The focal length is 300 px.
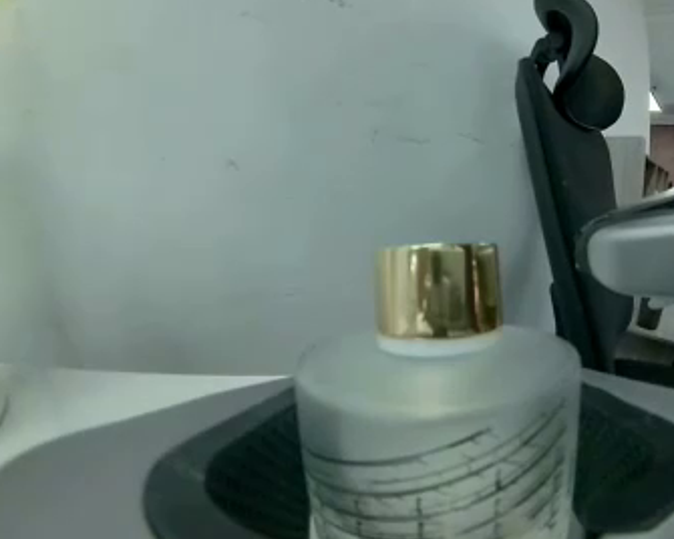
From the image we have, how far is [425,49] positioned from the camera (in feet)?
0.990

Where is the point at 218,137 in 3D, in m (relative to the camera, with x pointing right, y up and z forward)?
(-0.102, 0.103, 0.242)

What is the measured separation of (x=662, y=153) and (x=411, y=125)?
5738 millimetres

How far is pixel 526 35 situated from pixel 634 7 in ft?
4.339

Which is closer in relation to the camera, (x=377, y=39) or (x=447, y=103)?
(x=377, y=39)

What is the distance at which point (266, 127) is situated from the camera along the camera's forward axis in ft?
0.839

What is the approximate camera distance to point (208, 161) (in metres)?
0.243

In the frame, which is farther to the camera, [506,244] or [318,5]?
[506,244]

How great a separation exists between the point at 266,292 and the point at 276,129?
0.145 metres

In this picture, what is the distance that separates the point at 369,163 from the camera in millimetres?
308

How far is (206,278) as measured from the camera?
0.861 ft

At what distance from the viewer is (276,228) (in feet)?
0.921

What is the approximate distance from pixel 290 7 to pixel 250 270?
0.798 ft

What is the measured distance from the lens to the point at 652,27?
1.213 metres

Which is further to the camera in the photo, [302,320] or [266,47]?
[302,320]

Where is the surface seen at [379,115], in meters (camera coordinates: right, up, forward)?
(0.038, 0.165, 0.300)

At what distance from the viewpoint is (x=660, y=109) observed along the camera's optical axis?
8.401 ft
